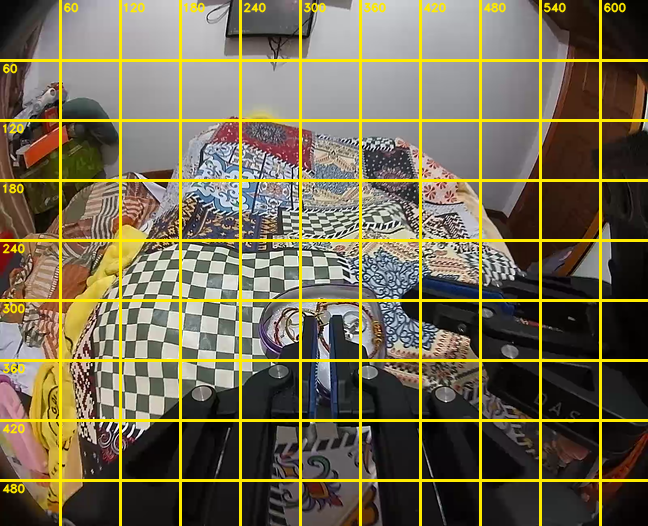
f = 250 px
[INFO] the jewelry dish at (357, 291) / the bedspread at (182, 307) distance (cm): 15
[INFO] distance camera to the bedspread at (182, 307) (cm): 18
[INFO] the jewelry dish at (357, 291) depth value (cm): 21
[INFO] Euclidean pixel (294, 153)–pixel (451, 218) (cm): 41
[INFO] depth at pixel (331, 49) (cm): 90
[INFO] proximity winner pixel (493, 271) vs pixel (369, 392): pixel (369, 392)
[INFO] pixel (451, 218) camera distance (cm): 55
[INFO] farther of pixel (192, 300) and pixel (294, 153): pixel (294, 153)
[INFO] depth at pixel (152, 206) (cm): 66
